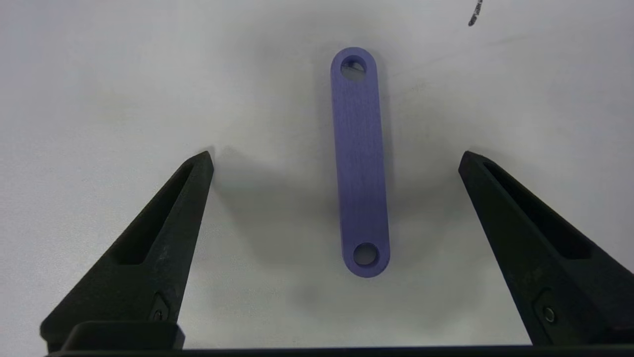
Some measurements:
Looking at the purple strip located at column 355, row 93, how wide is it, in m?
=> Best guess: 0.017 m.
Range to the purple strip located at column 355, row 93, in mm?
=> The depth is 122 mm.
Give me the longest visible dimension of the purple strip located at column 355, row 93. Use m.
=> 0.087 m, roughly.
